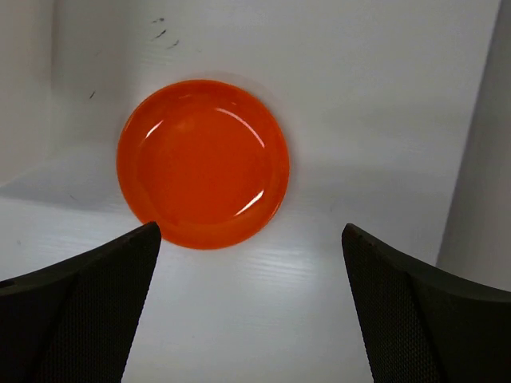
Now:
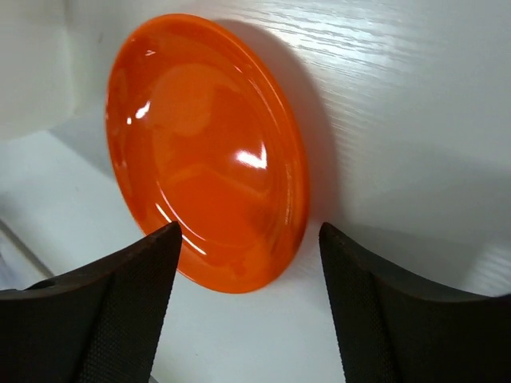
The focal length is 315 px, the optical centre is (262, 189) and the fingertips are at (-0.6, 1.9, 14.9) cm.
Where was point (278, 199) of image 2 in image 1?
[271, 173]
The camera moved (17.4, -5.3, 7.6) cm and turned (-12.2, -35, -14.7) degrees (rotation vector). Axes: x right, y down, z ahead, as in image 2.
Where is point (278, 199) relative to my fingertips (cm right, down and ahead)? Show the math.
In image 1: (271, 173)
Lens distortion: small
Without the rotation = (271, 173) rotated by (12.2, 35, 14.7) degrees = (516, 123)
Parallax in x = 516 - 278 = 238 px
Pixels from centre = 516 - 262 = 254 px
Depth = (focal length · move right - pixels from centre · move ahead) / parallax = (315 · 17.4 - 254 · 7.6) / 238 = (5481 - 1930.4) / 238 = 3550.6 / 238 = 14.9 cm
Right of the camera = (x - centre x) · depth / focal length = (278 - 262) · 14.9 / 315 = 0.8 cm
Down from the camera = (y - centre y) · depth / focal length = (199 - 189) · 14.9 / 315 = 0.5 cm
From the fingertips = (right, down, depth) - fingertips = (0.8, 0.5, 14.9) - (-0.6, 1.9, 14.9) = (1.4, -1.4, 0.0) cm
Would the fingertips close on that exact spot? maybe
